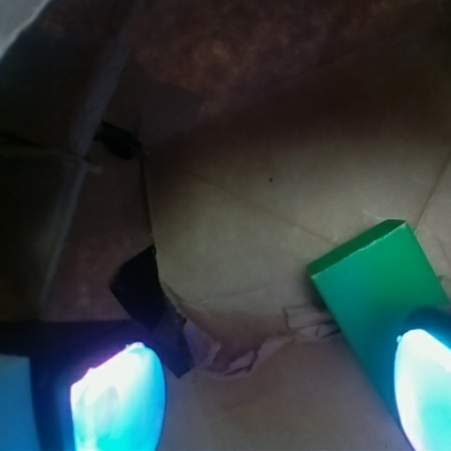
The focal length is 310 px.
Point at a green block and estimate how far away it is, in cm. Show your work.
Position in the image: (377, 283)
Opposite edges: (349, 343), (442, 287)
Span in pixels = √((442 - 349)² + (343 - 287)²) = 109 px
Real span ≈ 2.9 cm
Distance from the camera = focal length · real span / span in pixels = 310 · 2.9 / 109 = 8.2 cm
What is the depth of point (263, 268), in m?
0.109
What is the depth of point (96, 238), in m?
0.103
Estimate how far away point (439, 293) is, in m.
0.081
